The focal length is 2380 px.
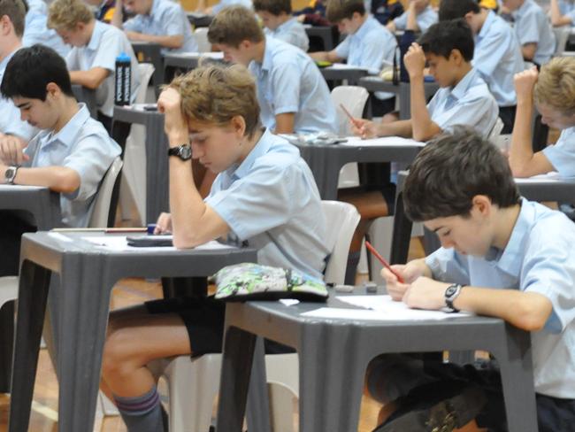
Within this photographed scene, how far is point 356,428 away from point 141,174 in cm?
706

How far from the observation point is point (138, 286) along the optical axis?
965cm

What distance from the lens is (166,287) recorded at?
6035 millimetres

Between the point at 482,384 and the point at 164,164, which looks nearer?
the point at 482,384

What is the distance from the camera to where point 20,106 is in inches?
276

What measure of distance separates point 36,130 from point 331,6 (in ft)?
25.7

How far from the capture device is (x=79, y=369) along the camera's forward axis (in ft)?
16.7

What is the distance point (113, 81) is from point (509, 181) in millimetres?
7631

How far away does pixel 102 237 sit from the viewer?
17.9 ft

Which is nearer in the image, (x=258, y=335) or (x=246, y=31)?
(x=258, y=335)

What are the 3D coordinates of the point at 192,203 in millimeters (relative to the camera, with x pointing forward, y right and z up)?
(5225, -209, 28)

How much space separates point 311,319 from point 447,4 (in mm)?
8589

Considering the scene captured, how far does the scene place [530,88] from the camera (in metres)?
7.30

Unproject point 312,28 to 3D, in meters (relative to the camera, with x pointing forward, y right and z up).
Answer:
(17.99, 0.19, 1.41)

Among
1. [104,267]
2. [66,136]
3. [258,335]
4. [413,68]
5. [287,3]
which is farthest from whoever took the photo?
[287,3]

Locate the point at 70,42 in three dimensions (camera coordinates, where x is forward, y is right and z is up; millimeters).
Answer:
(12048, -1099, 879)

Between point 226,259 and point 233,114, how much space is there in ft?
1.47

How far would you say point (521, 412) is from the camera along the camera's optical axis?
4.02 metres

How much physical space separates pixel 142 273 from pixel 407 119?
5818 millimetres

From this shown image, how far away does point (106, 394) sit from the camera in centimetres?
559

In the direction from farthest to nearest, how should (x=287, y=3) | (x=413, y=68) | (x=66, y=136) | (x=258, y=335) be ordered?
(x=287, y=3) → (x=413, y=68) → (x=66, y=136) → (x=258, y=335)

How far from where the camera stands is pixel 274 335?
4046mm

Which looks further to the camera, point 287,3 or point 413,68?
point 287,3
